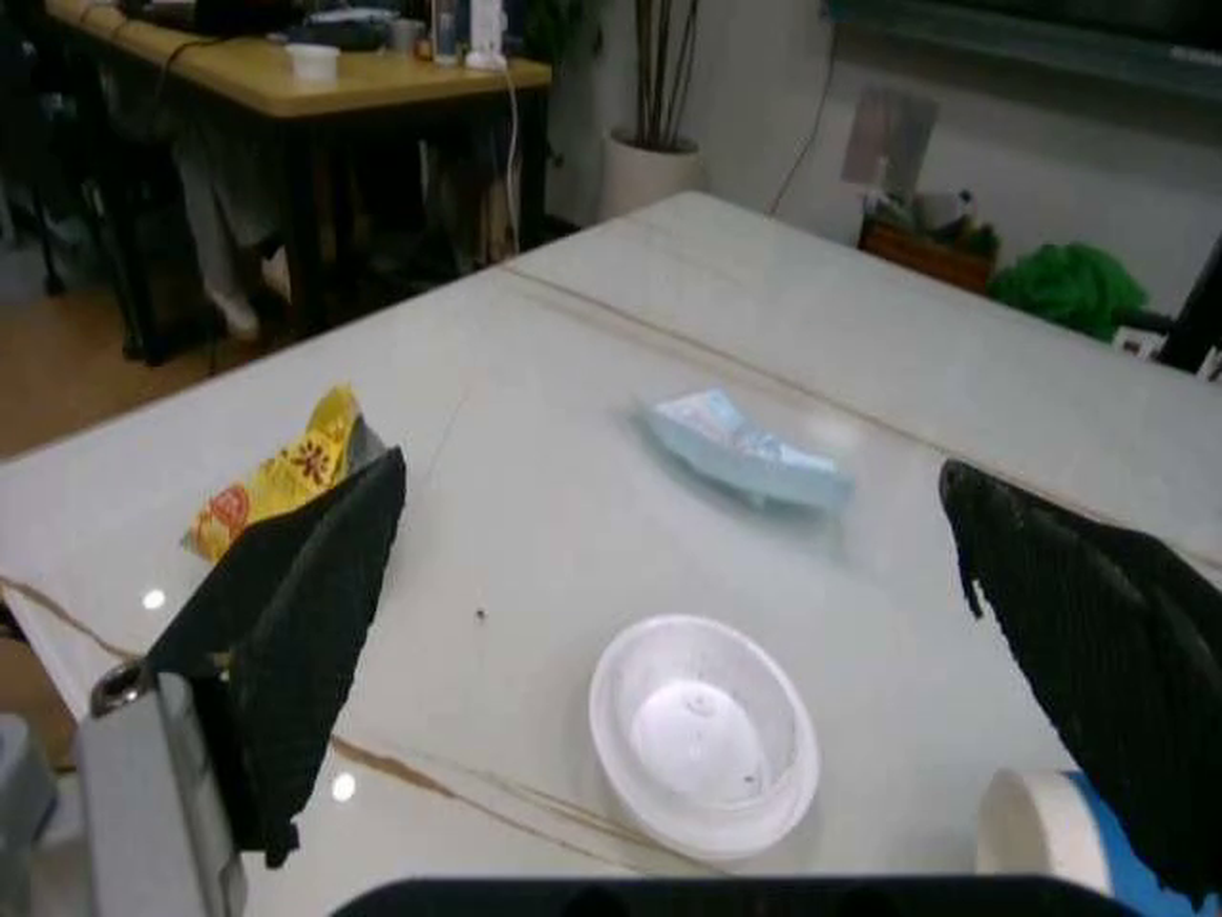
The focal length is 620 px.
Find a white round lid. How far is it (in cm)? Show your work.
Location: (703, 732)
Opposite edges: (621, 799), (782, 671)
Span in pixels = √((782 − 621)² + (799 − 671)²) = 206 px
Real span ≈ 8.7 cm
Distance = focal length × real span ÷ span in pixels = 620 × 8.7 ÷ 206 = 26.2 cm
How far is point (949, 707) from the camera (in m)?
0.292
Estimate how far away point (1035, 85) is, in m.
1.849
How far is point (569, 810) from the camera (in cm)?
23.7
